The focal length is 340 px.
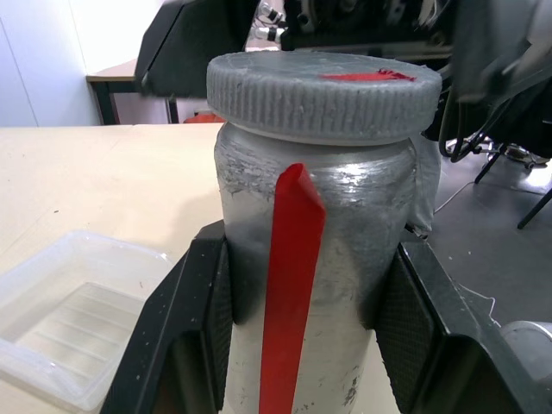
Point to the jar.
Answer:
[345,224]

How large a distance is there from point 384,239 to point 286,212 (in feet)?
0.07

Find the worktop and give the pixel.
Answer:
[104, 181]

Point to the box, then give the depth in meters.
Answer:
(52, 346), 0.222 meters

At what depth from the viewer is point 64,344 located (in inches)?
8.77

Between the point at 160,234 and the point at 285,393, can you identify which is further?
the point at 160,234

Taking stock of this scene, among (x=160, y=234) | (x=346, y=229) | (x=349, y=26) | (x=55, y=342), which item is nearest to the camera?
(x=346, y=229)

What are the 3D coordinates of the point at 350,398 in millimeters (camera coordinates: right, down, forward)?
(21, 54, 95)

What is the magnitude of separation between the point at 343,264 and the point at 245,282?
2.3cm

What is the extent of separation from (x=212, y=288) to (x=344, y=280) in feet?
0.09

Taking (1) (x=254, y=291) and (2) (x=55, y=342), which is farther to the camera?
(2) (x=55, y=342)

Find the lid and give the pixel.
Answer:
(323, 96)

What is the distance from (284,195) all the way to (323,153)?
0.01 m

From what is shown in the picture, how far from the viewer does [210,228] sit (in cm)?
8.3

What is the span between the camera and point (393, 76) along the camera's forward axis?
0.208 feet

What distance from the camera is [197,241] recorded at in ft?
0.25

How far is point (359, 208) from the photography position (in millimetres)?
63

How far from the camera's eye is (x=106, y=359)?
0.701 feet

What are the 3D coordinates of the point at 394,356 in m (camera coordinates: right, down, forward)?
(0.026, 0.033, 0.074)

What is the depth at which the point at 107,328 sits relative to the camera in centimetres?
23.7

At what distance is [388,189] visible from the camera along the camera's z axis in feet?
0.21
